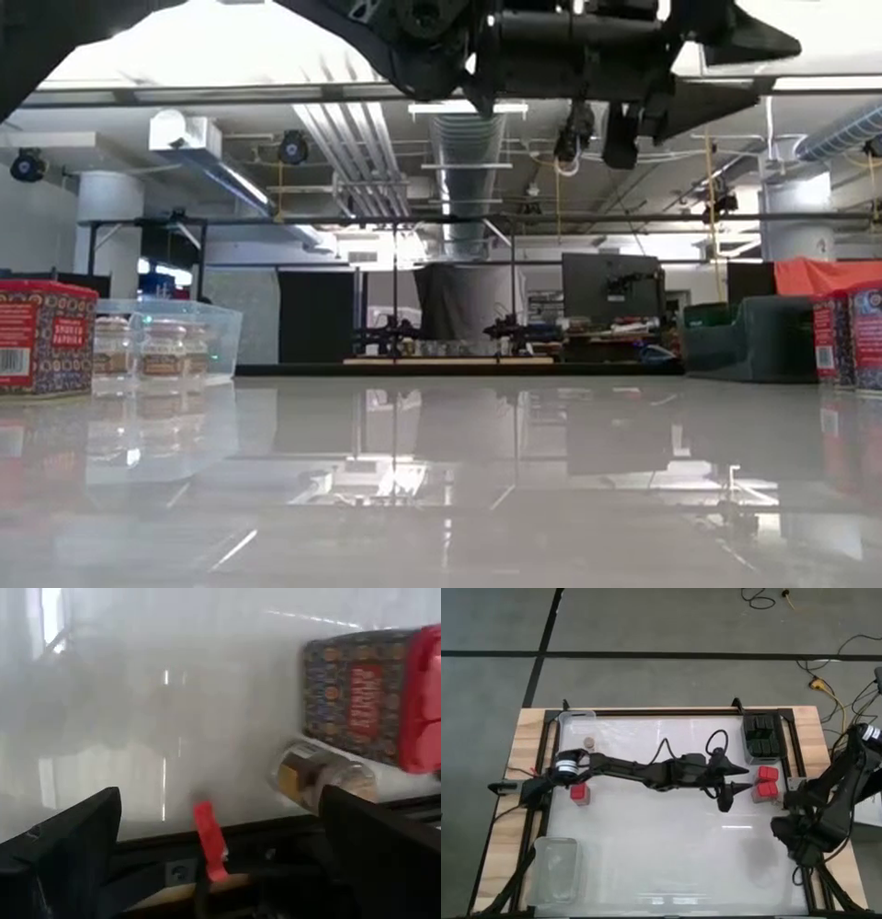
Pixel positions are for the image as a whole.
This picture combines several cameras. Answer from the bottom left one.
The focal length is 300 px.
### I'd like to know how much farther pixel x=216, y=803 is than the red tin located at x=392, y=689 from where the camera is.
0.058m

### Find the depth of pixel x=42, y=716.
0.147m

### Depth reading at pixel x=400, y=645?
0.136m

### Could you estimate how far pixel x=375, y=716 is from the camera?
0.154m

